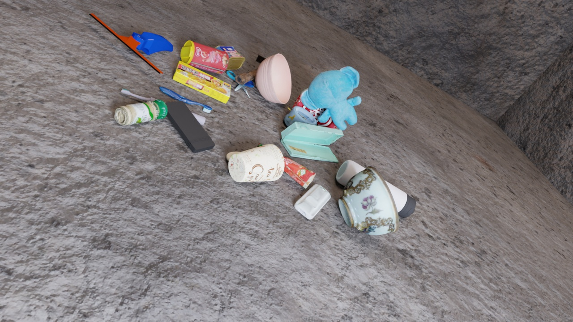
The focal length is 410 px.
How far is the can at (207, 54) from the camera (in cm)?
116.8
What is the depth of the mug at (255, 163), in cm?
88.2
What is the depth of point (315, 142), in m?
1.08
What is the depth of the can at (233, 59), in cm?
127.6
